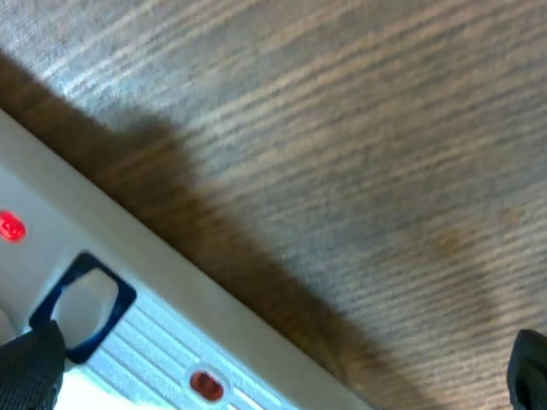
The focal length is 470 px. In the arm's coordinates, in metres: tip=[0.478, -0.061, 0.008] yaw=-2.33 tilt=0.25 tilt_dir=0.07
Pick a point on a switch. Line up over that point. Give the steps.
Switch: pixel (83, 303)
Going straight down, the gripper lands at: (300, 306)
Gap right in the image ~ -0.042 m
Gap up in the image ~ 0.008 m
Image right, in the arm's axes = (cos(yaw), sin(yaw)) = (cos(-2.33), sin(-2.33)) = (-0.688, -0.725)
Image up, in the arm's axes = (-sin(yaw), cos(yaw)) = (0.725, -0.688)
Move = gap right * image right + gap up * image up = -0.042 * (-0.688, -0.725) + 0.008 * (0.725, -0.688) = (0.035, 0.025) m
Goal = tip + move = (0.478, -0.061) + (0.035, 0.025) = (0.513, -0.036) m
Length of the move = sqrt(0.035**2 + 0.025**2) = 0.043 m
Lined up before the move (within 0.02 m)? 0.043 >= 0.02, so no
